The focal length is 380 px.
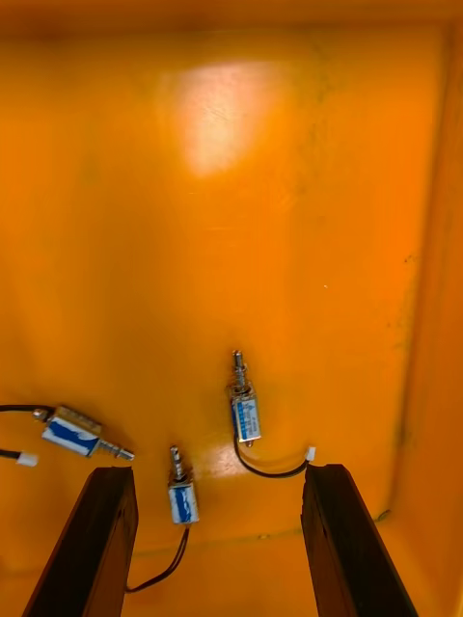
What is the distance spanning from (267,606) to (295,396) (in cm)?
13.0

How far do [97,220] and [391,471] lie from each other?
0.811 ft

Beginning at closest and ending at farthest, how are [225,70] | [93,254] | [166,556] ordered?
[225,70], [93,254], [166,556]

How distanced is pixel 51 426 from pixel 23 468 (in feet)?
0.161

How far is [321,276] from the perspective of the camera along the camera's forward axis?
0.665 feet

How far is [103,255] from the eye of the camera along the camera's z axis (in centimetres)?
18.6

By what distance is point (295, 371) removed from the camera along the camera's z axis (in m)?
0.221

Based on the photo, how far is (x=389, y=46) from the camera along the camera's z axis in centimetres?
16.9

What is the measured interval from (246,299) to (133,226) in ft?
0.225

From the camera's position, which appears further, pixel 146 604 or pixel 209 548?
pixel 209 548

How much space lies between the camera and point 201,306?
201 mm

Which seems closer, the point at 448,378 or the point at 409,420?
the point at 448,378

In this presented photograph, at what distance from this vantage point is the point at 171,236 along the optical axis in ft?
0.611

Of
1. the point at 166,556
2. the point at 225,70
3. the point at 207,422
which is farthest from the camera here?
the point at 166,556

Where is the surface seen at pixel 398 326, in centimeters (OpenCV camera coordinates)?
(10.3, 1.6, 21.9)

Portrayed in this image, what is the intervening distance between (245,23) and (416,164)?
10.5cm

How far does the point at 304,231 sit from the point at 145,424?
0.142 meters

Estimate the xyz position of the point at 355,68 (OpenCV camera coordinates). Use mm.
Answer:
(60, -105, 170)

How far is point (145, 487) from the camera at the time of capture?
0.238 metres

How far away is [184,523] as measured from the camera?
0.825 feet

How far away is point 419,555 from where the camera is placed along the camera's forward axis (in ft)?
0.797

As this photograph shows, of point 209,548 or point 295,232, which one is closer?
point 295,232

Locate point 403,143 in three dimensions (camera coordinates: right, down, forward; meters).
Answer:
(0.089, -0.076, 0.184)
